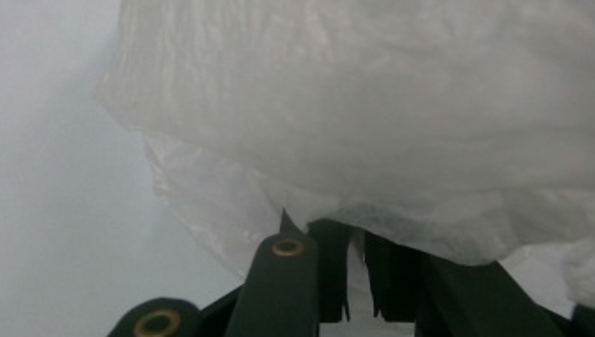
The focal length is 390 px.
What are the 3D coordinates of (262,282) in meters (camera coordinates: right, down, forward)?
(-0.005, 0.018, 0.062)

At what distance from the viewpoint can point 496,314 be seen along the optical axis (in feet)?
0.181

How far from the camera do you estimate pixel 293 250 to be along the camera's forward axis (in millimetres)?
70

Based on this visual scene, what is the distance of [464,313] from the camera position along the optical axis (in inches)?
2.22

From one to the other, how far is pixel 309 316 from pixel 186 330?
18 mm

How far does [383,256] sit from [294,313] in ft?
0.088

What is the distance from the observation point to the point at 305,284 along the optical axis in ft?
0.202

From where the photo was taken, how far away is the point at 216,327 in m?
0.064

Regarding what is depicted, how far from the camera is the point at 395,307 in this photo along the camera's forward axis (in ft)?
0.246

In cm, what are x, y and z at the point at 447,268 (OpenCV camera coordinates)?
(2.6, 1.7, 6.5)

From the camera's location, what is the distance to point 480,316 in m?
0.055

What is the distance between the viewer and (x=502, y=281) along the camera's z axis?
0.062 meters

